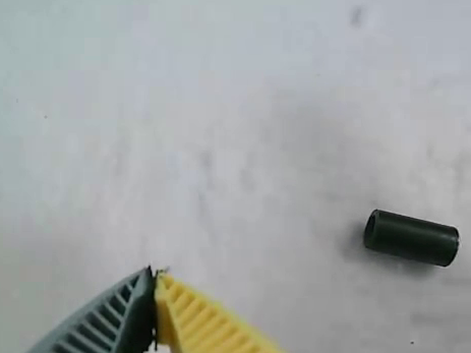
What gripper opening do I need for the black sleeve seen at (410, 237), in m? 0.02 m
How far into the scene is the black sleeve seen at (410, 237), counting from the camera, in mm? 203 mm from the camera.
